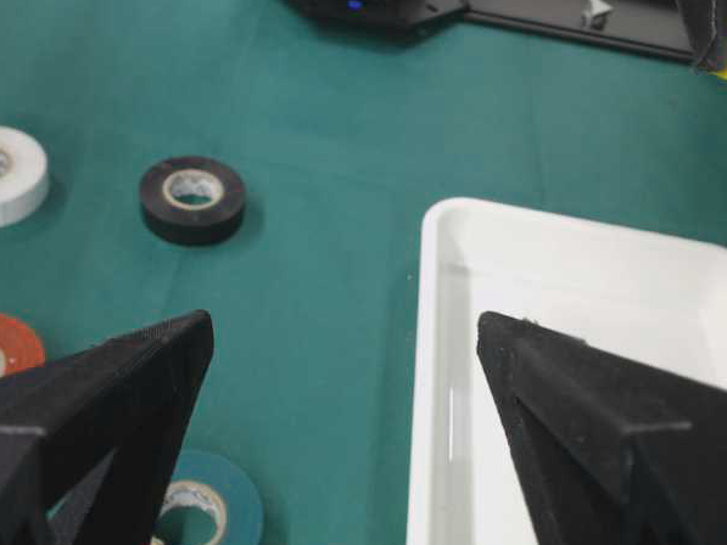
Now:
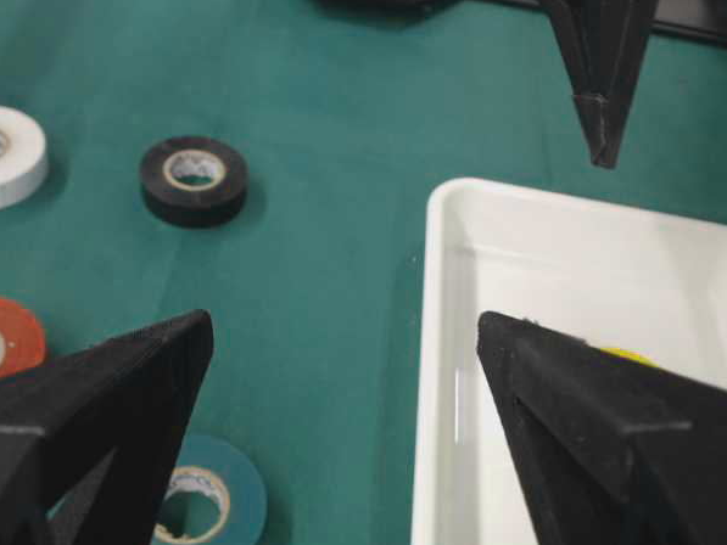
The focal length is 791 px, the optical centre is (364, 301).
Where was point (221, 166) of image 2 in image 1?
[219, 185]
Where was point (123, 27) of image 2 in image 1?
[123, 49]
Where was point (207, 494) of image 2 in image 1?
[204, 509]
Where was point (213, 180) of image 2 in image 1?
[212, 199]
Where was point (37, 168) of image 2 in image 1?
[37, 187]
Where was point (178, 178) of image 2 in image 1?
[177, 197]
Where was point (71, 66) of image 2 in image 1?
[72, 87]
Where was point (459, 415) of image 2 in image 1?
[453, 431]
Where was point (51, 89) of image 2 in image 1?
[52, 109]
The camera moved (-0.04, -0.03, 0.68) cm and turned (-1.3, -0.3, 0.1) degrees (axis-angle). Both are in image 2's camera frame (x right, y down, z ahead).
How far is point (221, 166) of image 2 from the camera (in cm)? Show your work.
In image 1: (219, 185)
Lens distortion: small
With the camera's turn undone = (219, 185) rotated by (1.3, 0.3, -0.1) degrees = (223, 167)
Disparity in x = 223 - 221 = 2 px, too small to triangulate
Depth by eye ≈ 49.3 cm
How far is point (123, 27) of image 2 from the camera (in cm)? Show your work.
In image 1: (123, 49)
Lens distortion: small
With the camera's turn undone = (123, 49) rotated by (1.3, 0.3, -0.1) degrees = (125, 30)
Disparity in y = 30 - 27 = 3 px, too small to triangulate
Depth by eye ≈ 59.9 cm
